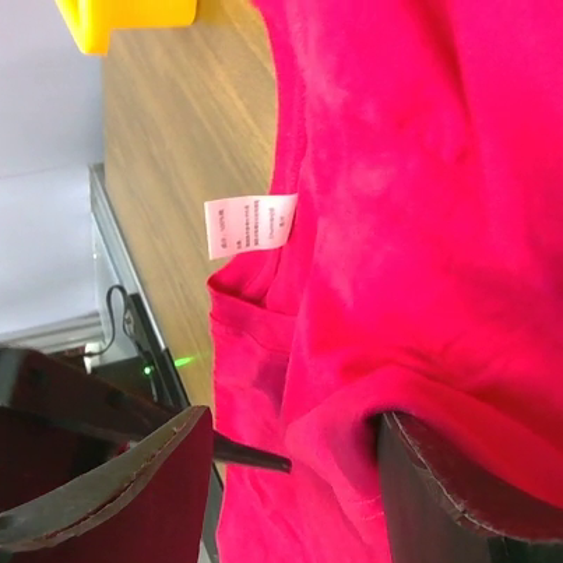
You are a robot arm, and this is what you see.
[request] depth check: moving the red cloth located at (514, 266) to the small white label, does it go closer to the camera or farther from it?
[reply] farther
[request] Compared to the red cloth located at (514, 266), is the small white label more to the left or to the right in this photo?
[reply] left
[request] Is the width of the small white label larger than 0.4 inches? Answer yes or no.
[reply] Yes.
